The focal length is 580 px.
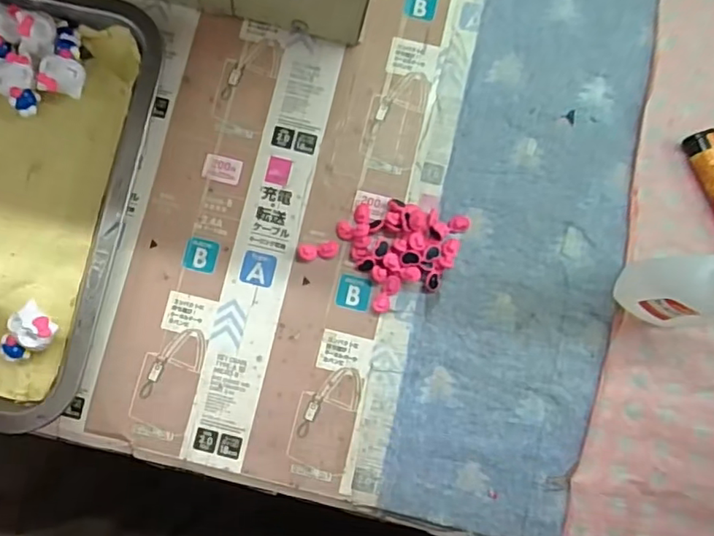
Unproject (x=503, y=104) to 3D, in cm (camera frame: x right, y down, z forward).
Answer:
(8.9, -10.2, 38.6)

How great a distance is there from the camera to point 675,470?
14.19 inches

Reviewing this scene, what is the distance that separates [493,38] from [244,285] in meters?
0.223

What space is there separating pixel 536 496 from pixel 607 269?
14.3 cm

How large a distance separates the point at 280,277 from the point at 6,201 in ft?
0.572

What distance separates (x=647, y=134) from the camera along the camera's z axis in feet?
1.290

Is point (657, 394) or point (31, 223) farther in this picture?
point (657, 394)

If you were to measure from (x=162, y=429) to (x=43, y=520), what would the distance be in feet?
0.623

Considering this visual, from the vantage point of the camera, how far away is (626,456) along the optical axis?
0.356 metres

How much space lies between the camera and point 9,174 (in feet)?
1.096

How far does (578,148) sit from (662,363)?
5.50 inches

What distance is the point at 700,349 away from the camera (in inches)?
14.76

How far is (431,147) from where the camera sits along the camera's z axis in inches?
14.84

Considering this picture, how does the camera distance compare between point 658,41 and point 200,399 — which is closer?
point 200,399

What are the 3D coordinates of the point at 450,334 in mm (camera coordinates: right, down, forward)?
(54, 41, 355)

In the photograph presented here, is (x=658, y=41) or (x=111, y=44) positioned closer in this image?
(x=111, y=44)

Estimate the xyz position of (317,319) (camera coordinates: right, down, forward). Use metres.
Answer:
(-0.025, 0.032, 0.346)

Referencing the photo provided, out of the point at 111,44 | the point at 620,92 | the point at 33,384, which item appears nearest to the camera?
the point at 33,384

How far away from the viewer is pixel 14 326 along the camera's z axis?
29.9cm

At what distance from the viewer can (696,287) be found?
0.317 m

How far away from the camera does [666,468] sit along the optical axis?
0.358 metres

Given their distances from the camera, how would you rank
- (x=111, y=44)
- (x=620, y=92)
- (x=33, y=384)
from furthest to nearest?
(x=620, y=92)
(x=111, y=44)
(x=33, y=384)

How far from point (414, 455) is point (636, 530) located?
136 mm
